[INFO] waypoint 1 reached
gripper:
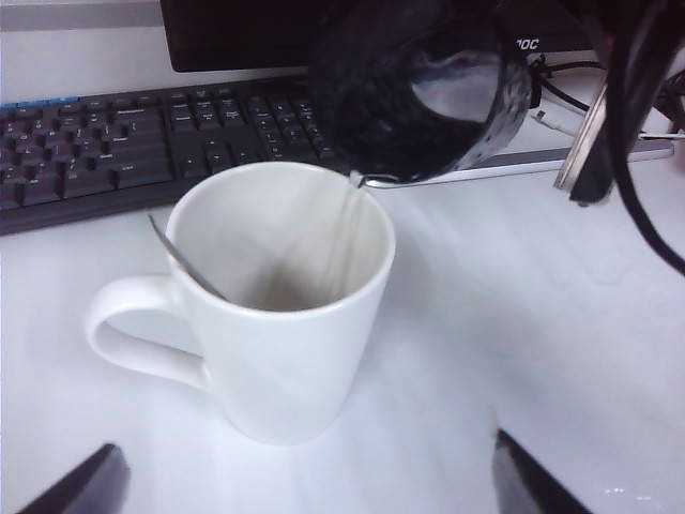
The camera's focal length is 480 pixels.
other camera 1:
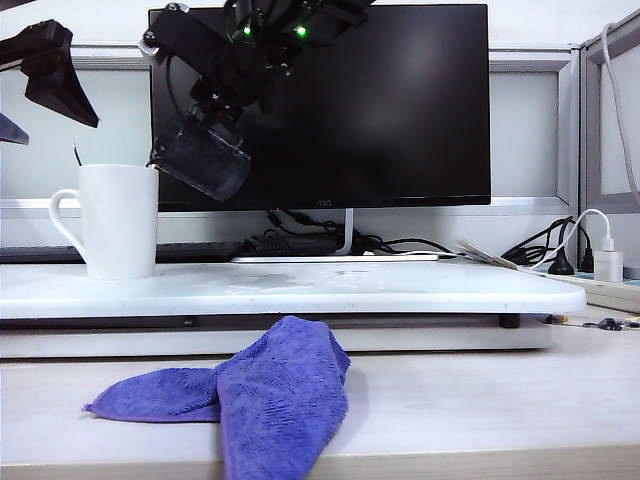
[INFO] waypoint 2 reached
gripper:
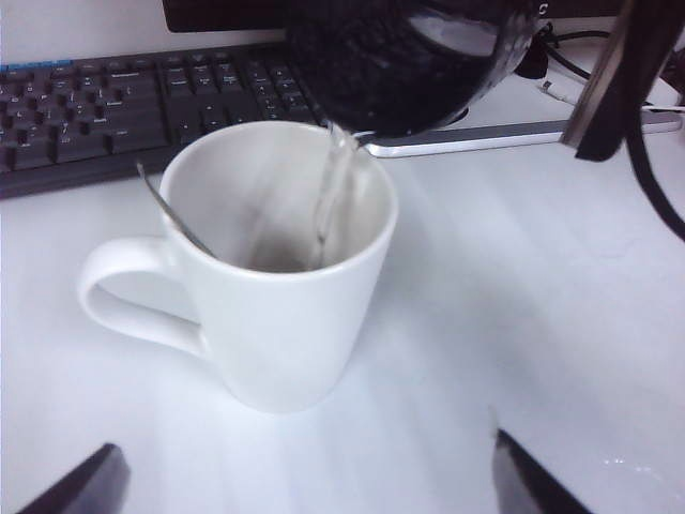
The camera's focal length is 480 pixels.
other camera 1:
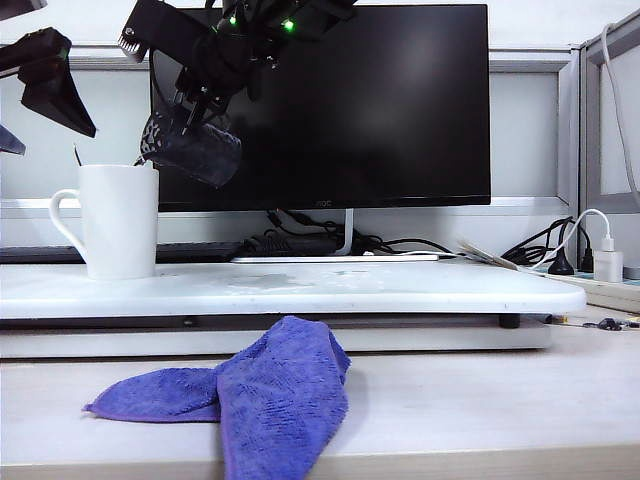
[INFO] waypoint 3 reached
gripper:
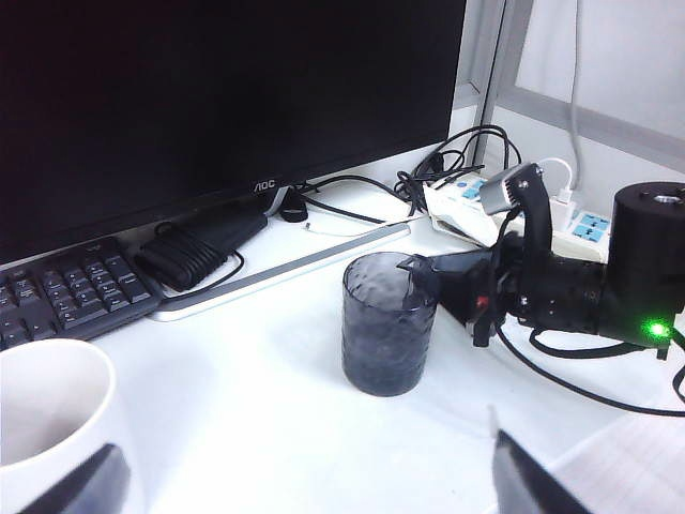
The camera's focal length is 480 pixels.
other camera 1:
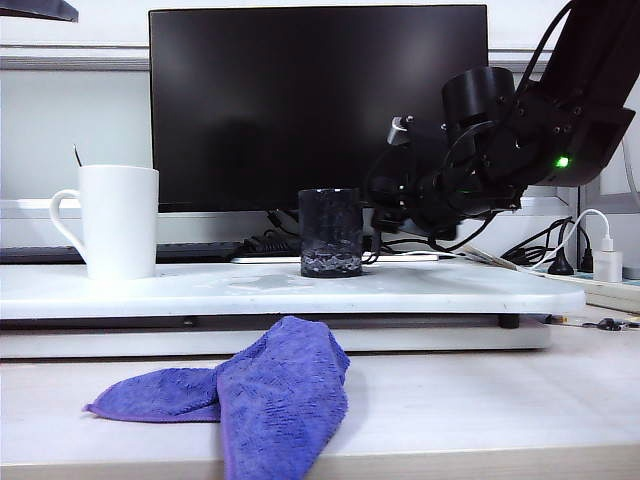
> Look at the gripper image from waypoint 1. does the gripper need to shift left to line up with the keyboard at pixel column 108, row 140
yes
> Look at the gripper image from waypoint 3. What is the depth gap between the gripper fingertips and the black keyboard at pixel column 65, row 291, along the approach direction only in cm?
The axial distance from the jaws to the black keyboard at pixel column 65, row 291 is 31.6 centimetres.
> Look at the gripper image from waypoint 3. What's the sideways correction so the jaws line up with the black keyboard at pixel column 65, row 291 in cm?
To line the gripper up with the black keyboard at pixel column 65, row 291, it needs to move 26.0 centimetres left.
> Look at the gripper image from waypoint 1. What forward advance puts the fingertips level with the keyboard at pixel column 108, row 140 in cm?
The keyboard at pixel column 108, row 140 lies ahead of the gripper tips, along the gripper axis, by 29.4 centimetres.
